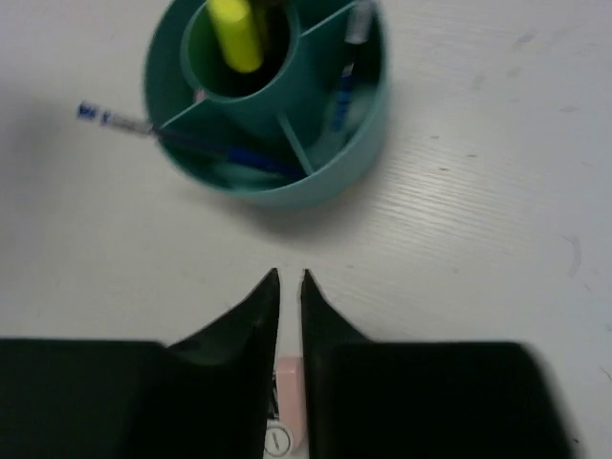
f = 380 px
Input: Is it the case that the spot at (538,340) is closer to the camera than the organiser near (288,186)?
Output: Nope.
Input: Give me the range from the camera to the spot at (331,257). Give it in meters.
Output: 0.288 m.
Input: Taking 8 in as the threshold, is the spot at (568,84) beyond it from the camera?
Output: Yep.
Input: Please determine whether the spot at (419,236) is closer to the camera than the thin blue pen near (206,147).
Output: Nope.
